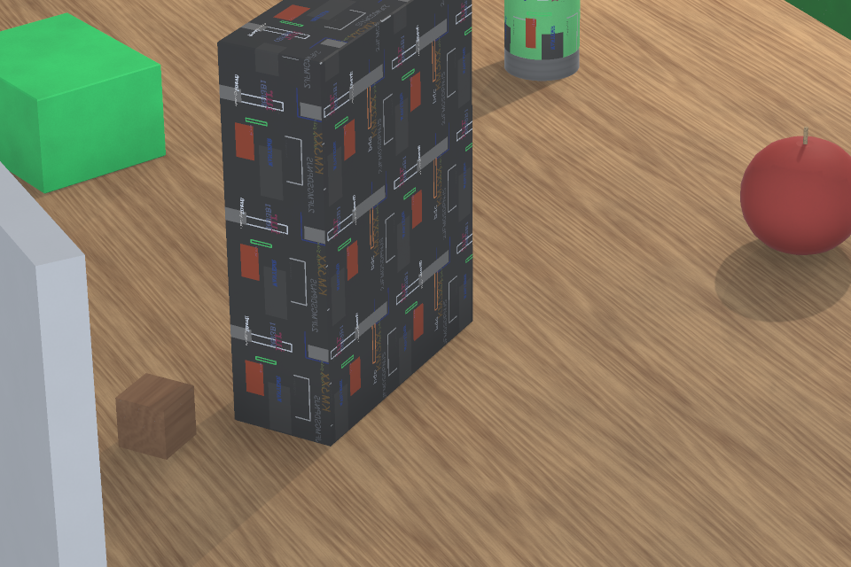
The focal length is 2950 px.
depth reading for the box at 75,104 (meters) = 1.8
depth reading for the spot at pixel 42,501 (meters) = 1.2
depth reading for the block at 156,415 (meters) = 1.5
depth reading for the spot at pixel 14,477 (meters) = 1.2
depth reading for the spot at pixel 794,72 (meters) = 1.9
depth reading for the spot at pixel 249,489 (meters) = 1.5
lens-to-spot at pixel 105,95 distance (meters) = 1.8
